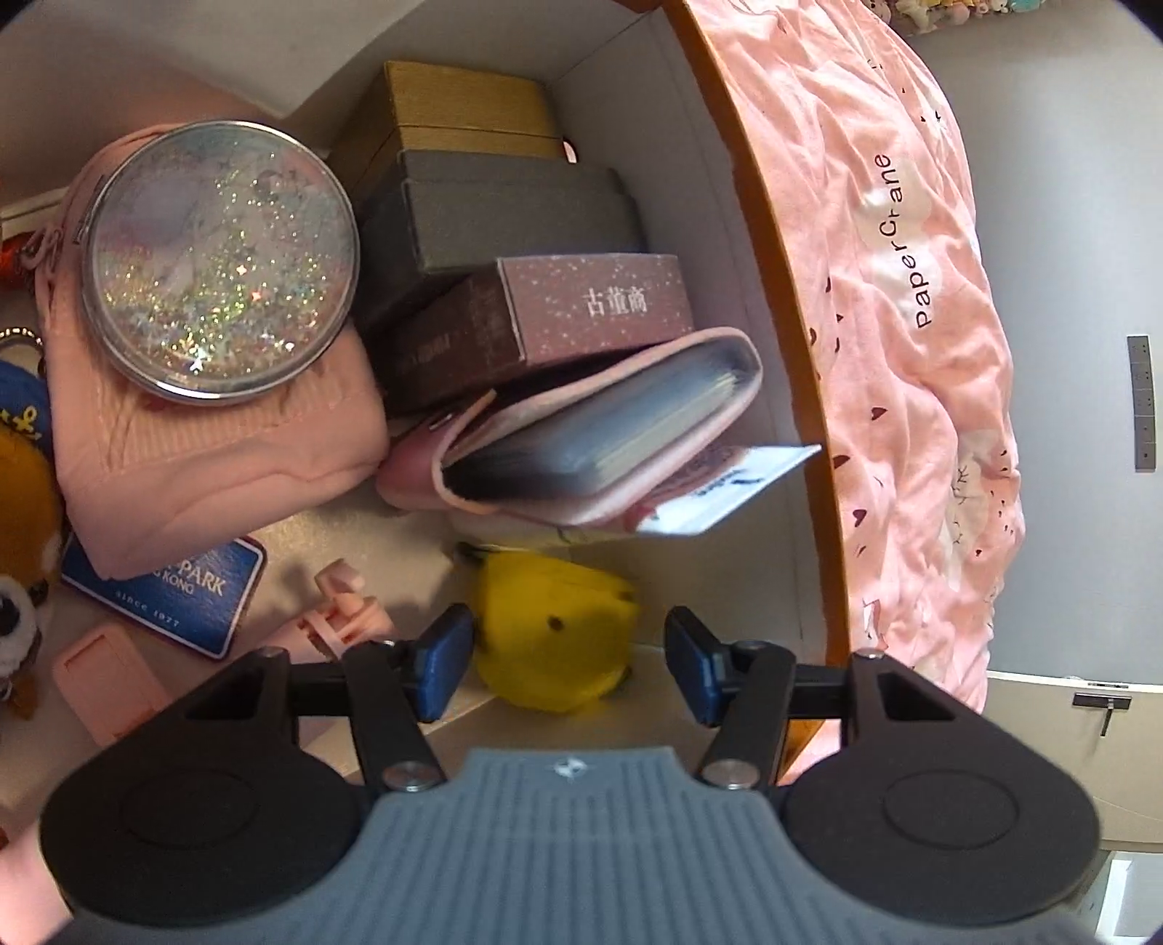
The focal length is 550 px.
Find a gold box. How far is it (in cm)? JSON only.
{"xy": [421, 106], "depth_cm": 11.6}
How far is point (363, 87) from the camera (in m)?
0.12
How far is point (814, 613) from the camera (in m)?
0.14
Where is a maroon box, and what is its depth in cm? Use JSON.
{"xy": [518, 316], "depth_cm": 10.1}
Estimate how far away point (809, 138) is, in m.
0.29
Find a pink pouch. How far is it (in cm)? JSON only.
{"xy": [409, 480], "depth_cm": 12.1}
